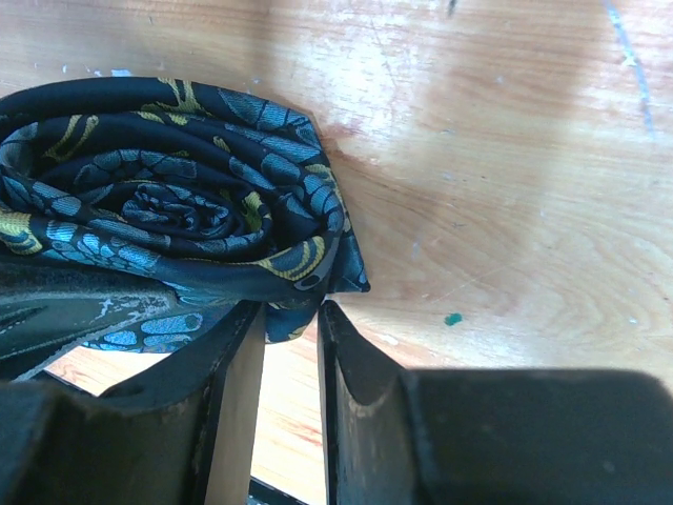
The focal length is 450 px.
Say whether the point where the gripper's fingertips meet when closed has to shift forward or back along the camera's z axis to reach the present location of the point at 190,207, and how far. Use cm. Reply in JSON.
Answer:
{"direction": "back", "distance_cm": 2.6}

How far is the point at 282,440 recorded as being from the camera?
0.715 ft

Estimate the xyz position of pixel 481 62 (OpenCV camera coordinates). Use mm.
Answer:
(32, -43, 103)

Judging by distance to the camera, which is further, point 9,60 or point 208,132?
point 9,60

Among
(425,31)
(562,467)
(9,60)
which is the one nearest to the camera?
(562,467)

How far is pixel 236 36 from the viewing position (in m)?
0.121

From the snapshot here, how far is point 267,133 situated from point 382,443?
0.101 m

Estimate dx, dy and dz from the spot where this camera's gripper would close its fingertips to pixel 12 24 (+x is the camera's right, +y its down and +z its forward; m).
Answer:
(-0.098, -0.097, 0.000)

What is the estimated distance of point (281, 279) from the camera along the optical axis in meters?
0.107

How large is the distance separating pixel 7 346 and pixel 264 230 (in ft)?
0.245

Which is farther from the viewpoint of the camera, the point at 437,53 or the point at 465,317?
the point at 465,317

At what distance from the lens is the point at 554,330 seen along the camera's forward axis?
13.1 cm

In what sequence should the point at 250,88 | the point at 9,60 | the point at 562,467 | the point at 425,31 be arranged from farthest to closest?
the point at 9,60 → the point at 250,88 → the point at 425,31 → the point at 562,467

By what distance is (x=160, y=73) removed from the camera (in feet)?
0.447

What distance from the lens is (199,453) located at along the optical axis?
0.066 m

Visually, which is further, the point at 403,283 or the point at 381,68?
the point at 403,283

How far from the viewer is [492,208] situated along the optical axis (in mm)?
119

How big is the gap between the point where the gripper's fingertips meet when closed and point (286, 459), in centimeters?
11.7

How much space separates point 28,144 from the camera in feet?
0.358

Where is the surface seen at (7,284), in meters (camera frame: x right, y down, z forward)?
(-0.071, 0.007, 0.092)

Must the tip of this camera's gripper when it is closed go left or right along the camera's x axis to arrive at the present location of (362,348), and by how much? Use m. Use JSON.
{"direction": "right", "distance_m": 0.021}

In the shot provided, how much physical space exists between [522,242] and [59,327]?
0.412 feet

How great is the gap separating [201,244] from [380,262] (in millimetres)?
57

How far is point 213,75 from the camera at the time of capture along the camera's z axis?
0.425 feet

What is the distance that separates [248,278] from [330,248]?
0.87 inches

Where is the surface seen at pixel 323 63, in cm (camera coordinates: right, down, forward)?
(-0.4, -4.9, 11.6)

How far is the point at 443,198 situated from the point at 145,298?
8.3 cm
